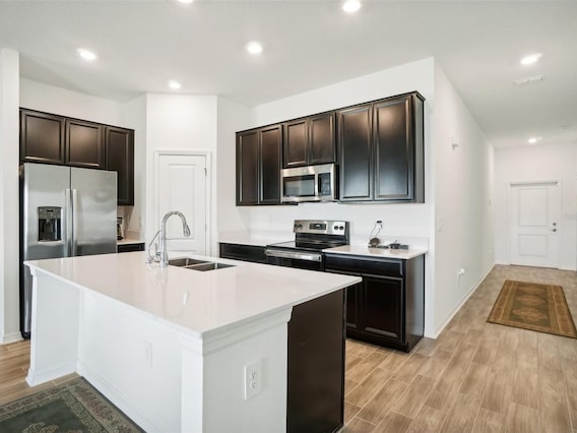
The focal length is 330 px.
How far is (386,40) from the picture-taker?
2.99m

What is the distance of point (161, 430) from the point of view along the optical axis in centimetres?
177

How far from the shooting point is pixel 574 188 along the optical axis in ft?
23.3

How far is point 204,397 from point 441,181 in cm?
322

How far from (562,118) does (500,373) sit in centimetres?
476

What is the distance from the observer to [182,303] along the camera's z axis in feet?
4.21

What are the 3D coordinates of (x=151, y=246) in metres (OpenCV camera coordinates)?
(-1.05, 0.23, 2.50)

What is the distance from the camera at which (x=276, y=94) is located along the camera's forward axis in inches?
173

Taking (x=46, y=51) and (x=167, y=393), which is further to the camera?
(x=46, y=51)

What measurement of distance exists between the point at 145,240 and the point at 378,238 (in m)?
2.86

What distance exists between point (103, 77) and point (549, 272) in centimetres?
847

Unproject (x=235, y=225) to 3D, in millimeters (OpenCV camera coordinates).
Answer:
(-761, 123, 4688)

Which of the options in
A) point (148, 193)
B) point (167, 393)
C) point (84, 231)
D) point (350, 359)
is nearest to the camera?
point (167, 393)

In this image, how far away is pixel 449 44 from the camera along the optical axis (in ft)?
10.1

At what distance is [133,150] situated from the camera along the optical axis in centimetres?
440

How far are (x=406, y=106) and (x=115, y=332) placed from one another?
301cm

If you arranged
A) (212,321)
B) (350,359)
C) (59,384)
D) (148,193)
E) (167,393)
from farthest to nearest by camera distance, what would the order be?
(148,193)
(350,359)
(59,384)
(167,393)
(212,321)

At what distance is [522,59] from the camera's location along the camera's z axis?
342 cm

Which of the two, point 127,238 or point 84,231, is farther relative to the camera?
point 127,238

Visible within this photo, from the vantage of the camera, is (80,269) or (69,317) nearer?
(80,269)

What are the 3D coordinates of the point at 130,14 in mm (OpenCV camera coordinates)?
(-1228, -1565, 2538)

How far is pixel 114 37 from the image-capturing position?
286cm

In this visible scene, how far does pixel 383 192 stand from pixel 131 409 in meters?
2.68
